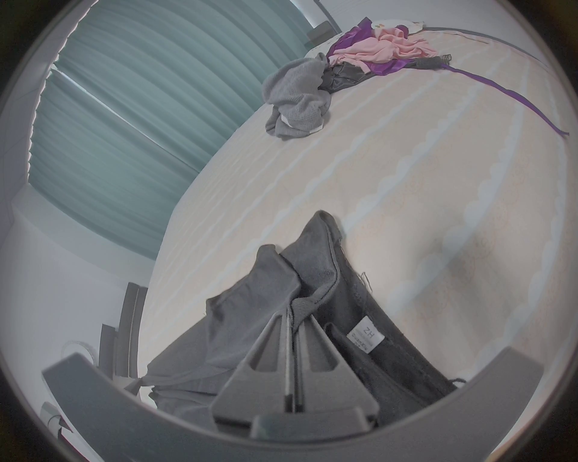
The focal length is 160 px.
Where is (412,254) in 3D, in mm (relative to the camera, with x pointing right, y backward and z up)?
(90, -95, -17)

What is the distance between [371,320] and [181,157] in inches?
68.42

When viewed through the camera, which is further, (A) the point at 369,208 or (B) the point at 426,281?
(A) the point at 369,208

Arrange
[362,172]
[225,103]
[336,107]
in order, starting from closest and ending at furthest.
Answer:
[362,172] → [336,107] → [225,103]

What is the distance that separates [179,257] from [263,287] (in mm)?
437

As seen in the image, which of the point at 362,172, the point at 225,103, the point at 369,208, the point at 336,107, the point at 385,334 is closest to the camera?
the point at 385,334

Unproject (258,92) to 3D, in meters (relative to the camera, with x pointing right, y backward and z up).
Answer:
(-0.261, -1.042, 1.183)

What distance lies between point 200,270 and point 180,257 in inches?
8.37

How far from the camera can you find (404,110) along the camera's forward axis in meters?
0.147

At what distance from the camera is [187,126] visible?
1048 millimetres

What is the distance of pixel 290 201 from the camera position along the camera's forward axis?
0.205 m

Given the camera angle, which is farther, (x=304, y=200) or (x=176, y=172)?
(x=176, y=172)

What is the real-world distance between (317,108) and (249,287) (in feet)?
0.948

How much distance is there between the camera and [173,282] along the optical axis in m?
0.390

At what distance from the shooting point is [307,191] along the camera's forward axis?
19.3 cm

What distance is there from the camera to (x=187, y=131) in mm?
1078

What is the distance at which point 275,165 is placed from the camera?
0.282 m

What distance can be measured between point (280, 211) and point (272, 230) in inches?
1.12

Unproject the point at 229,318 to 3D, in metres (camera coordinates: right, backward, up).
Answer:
(-0.068, -0.158, -0.100)

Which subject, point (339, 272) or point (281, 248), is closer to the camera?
point (339, 272)

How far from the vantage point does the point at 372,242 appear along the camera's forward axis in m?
0.118

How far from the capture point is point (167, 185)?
134.8cm

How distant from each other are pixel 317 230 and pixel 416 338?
11.0 centimetres
